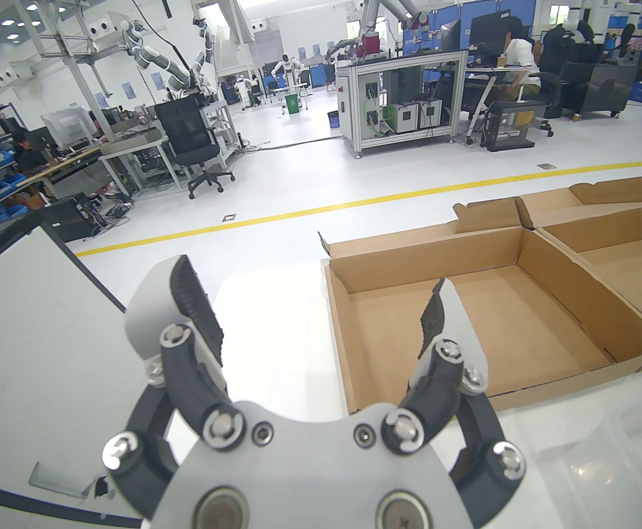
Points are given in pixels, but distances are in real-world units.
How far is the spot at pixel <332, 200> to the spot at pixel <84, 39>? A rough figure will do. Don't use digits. thirteen feet
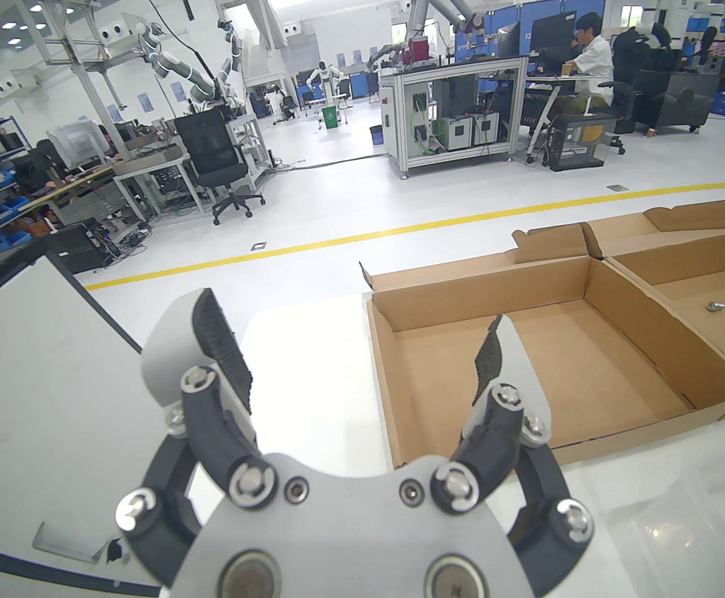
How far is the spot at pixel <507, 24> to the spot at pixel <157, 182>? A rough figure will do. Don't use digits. sixteen feet
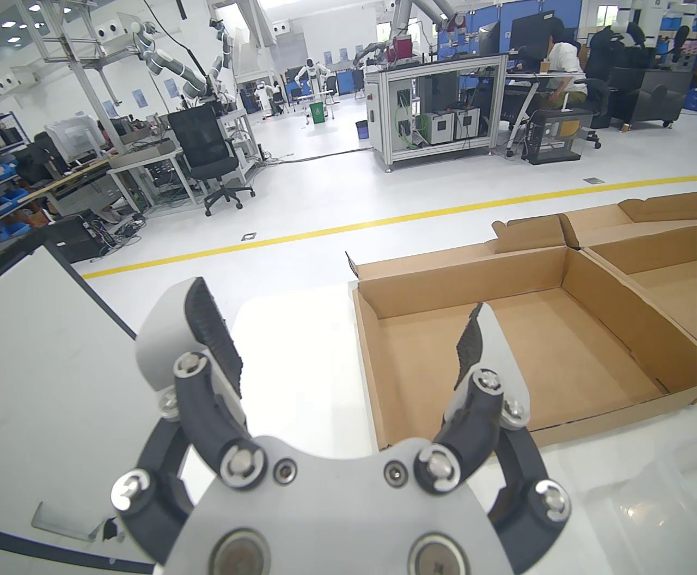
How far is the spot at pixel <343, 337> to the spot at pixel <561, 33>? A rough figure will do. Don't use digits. twelve feet
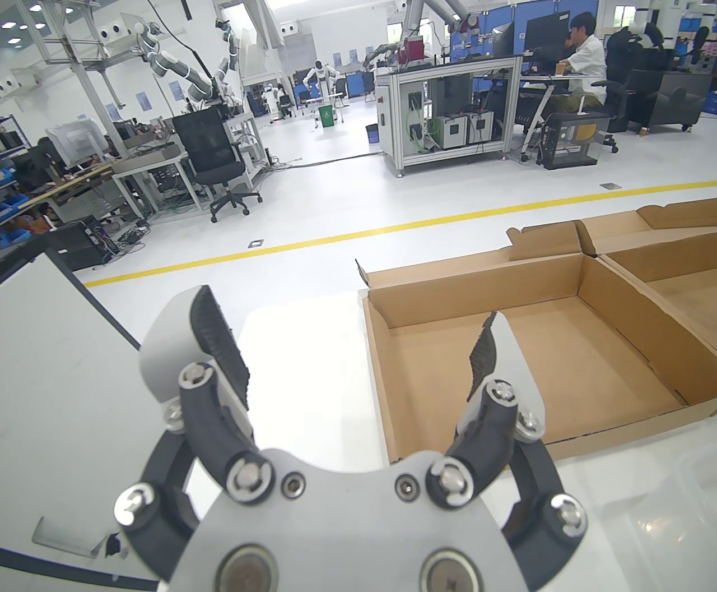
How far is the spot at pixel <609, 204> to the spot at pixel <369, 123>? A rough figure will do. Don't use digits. thirteen feet
